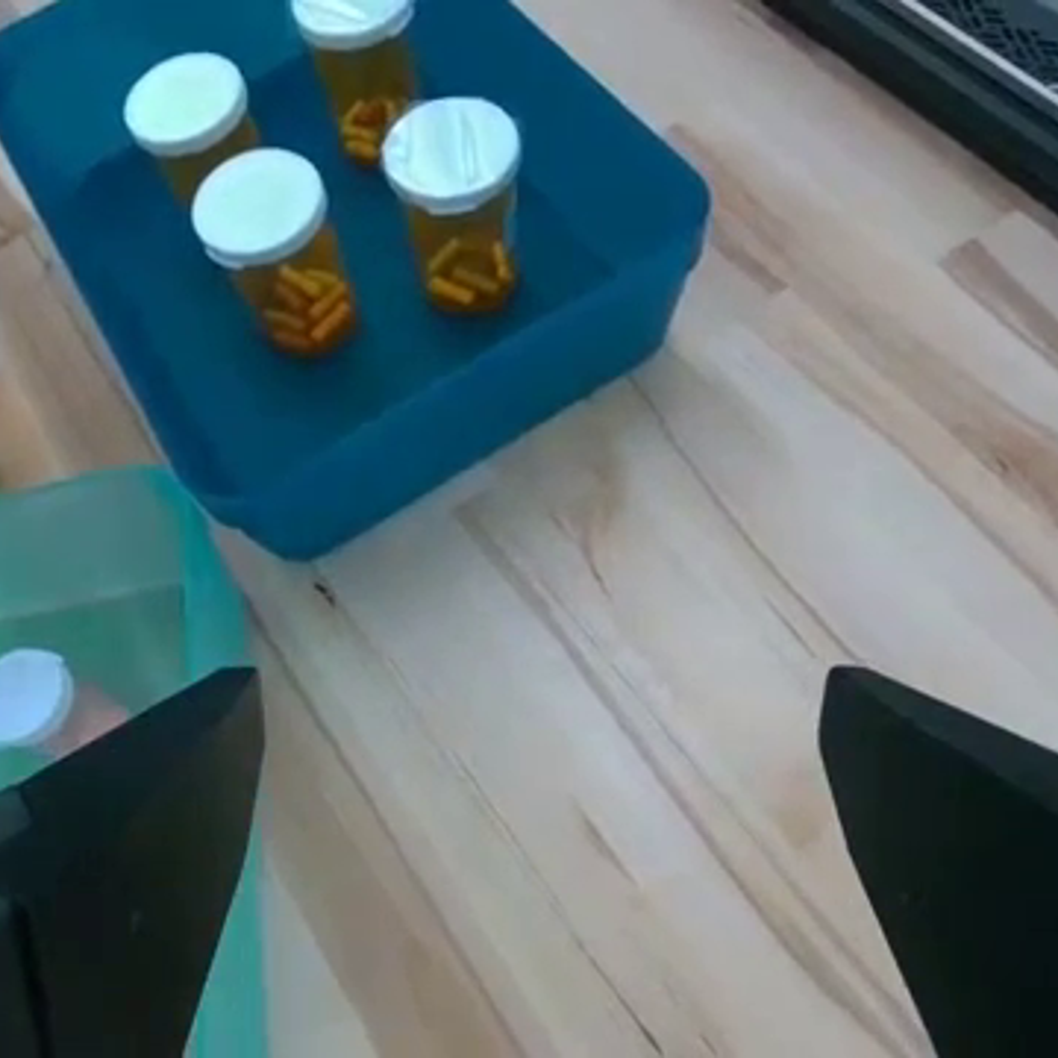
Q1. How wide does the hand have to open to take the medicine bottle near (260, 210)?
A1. 3.8 cm

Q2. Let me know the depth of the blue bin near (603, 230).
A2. 36.1 cm

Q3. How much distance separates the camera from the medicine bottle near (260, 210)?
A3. 31.7 cm

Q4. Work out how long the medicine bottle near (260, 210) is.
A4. 7.4 cm

